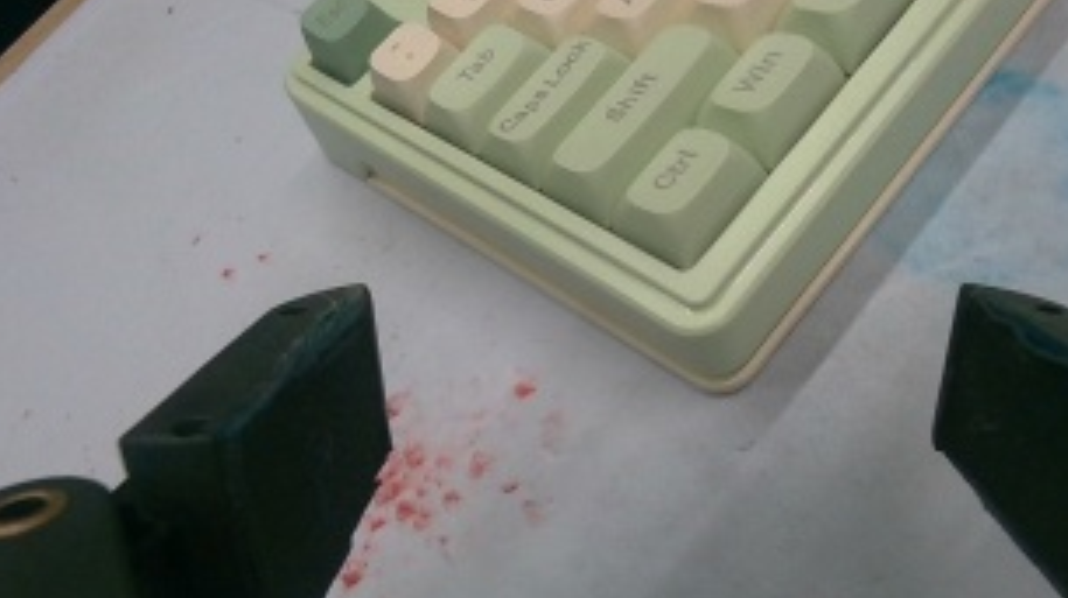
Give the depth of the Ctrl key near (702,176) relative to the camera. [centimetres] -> 12.5 cm
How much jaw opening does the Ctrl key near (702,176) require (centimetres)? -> 2.2 cm
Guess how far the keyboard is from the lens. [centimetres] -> 13.5 cm
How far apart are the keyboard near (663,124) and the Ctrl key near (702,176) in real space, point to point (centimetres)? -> 1.7 cm
